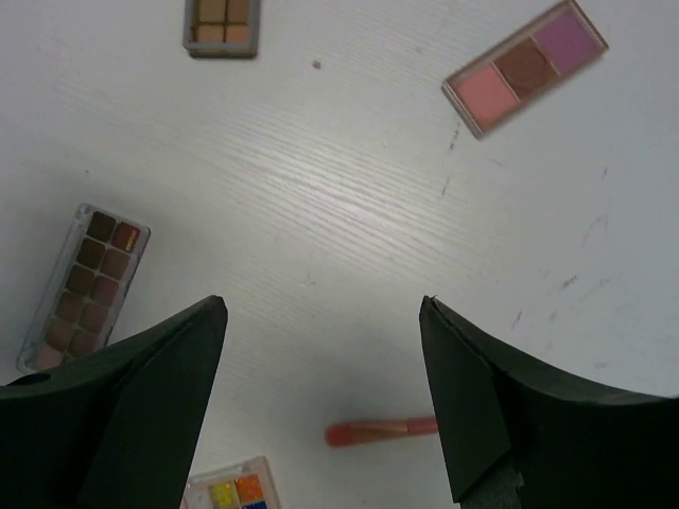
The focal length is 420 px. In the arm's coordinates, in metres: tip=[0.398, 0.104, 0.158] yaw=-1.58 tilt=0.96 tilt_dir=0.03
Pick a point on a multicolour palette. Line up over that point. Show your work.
Multicolour palette: pixel (228, 493)
Spot straight below the gripper: (342, 299)
Error right in the picture ≈ -0.080 m
Error up in the picture ≈ -0.138 m
Picture right, in the arm's axes = (cos(yaw), sin(yaw)) = (cos(-1.58), sin(-1.58)) = (-0.009, -1.000)
Picture up, in the arm's axes = (-sin(yaw), cos(yaw)) = (1.000, -0.009)
Move = error right * picture right + error up * picture up = -0.080 * (-0.009, -1.000) + (-0.138) * (1.000, -0.009) = (-0.137, 0.081) m
Target = tip + move = (0.398, 0.104) + (-0.137, 0.081) = (0.261, 0.185) m
Distance to move = sqrt((-0.137)^2 + 0.081^2) = 0.159 m
Lined up before the move (within 0.02 m)? 0.159 >= 0.02, so no
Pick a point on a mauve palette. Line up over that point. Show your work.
Mauve palette: pixel (525, 66)
Spot straight below the gripper: (342, 299)
Error right in the picture ≈ 0.126 m
Error up in the picture ≈ 0.162 m
Picture right, in the arm's axes = (cos(yaw), sin(yaw)) = (cos(-1.58), sin(-1.58)) = (-0.009, -1.000)
Picture up, in the arm's axes = (-sin(yaw), cos(yaw)) = (1.000, -0.009)
Move = error right * picture right + error up * picture up = 0.126 * (-0.009, -1.000) + 0.162 * (1.000, -0.009) = (0.161, -0.127) m
Target = tip + move = (0.398, 0.104) + (0.161, -0.127) = (0.559, -0.023) m
Distance to move = sqrt(0.161^2 + (-0.127)^2) = 0.205 m
Lined up before the move (within 0.02 m)? 0.205 >= 0.02, so no
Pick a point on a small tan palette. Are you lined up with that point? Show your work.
Small tan palette: pixel (222, 23)
Spot straight below the gripper: (342, 299)
Error right in the picture ≈ -0.089 m
Error up in the picture ≈ 0.197 m
Picture right, in the arm's axes = (cos(yaw), sin(yaw)) = (cos(-1.58), sin(-1.58)) = (-0.009, -1.000)
Picture up, in the arm's axes = (-sin(yaw), cos(yaw)) = (1.000, -0.009)
Move = error right * picture right + error up * picture up = -0.089 * (-0.009, -1.000) + 0.197 * (1.000, -0.009) = (0.198, 0.087) m
Target = tip + move = (0.398, 0.104) + (0.198, 0.087) = (0.596, 0.191) m
Distance to move = sqrt(0.198^2 + 0.087^2) = 0.216 m
Lined up (within 0.02 m)? 0.216 >= 0.02, so no
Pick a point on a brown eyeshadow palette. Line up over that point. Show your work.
Brown eyeshadow palette: pixel (85, 284)
Spot straight below the gripper: (342, 299)
Error right in the picture ≈ -0.188 m
Error up in the picture ≈ 0.008 m
Picture right, in the arm's axes = (cos(yaw), sin(yaw)) = (cos(-1.58), sin(-1.58)) = (-0.009, -1.000)
Picture up, in the arm's axes = (-sin(yaw), cos(yaw)) = (1.000, -0.009)
Move = error right * picture right + error up * picture up = -0.188 * (-0.009, -1.000) + 0.008 * (1.000, -0.009) = (0.010, 0.188) m
Target = tip + move = (0.398, 0.104) + (0.010, 0.188) = (0.408, 0.292) m
Distance to move = sqrt(0.010^2 + 0.188^2) = 0.188 m
Lined up before the move (within 0.02 m)? 0.188 >= 0.02, so no
